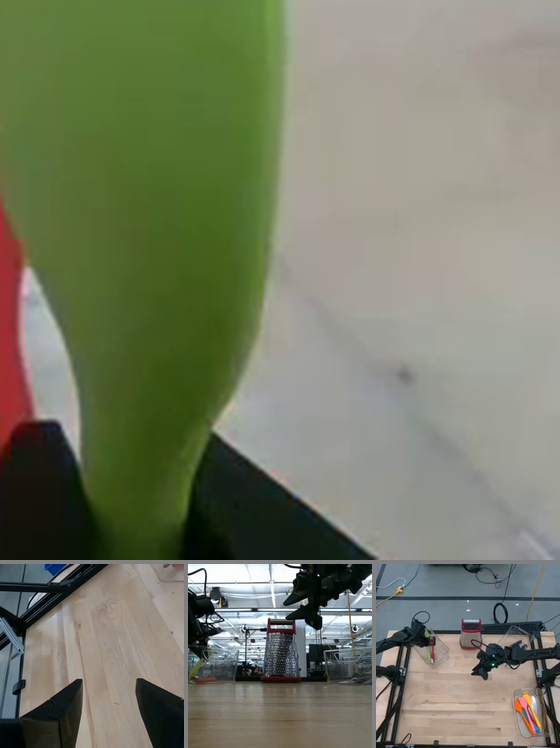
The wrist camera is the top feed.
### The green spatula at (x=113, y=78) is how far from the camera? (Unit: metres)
0.075 metres

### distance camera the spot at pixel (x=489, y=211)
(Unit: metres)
0.229 metres

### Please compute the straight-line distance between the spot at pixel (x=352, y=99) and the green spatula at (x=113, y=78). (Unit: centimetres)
14.5 centimetres

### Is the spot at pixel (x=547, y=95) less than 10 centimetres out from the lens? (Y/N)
N

